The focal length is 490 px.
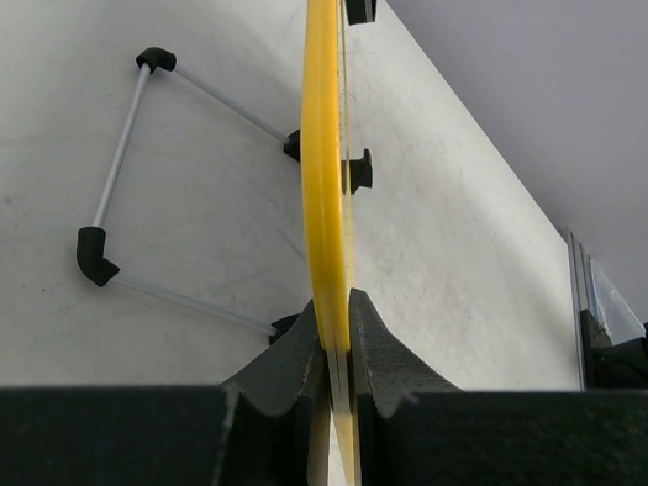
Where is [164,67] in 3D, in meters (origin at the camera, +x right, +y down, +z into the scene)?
(-0.096, -0.106, 0.297)

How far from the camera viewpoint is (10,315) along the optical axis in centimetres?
18.4

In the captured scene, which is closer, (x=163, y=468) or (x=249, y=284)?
(x=163, y=468)

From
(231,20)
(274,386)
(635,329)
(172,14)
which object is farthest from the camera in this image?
(635,329)

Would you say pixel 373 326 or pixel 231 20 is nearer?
pixel 373 326

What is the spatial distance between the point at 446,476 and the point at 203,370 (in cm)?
21.2

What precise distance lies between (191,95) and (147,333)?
160 mm

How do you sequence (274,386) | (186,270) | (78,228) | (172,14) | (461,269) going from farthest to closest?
(461,269), (172,14), (186,270), (78,228), (274,386)

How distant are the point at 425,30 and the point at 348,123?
15.32 inches

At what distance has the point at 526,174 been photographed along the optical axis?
79.8 cm

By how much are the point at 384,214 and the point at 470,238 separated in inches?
5.80

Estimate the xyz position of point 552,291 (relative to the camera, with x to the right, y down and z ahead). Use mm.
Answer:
(299, 64, 619)

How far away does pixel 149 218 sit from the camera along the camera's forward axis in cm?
24.5

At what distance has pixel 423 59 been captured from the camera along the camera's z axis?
0.672 meters

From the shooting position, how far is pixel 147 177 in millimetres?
256

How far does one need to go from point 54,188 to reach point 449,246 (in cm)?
34.5

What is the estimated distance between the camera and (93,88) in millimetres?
256

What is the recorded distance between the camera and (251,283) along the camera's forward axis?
0.272 meters

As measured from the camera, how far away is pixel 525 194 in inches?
28.87

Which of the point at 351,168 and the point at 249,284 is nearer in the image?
the point at 249,284

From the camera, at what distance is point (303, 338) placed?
10.3 centimetres

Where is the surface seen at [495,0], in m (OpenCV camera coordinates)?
(0.244, -0.345, 0.675)
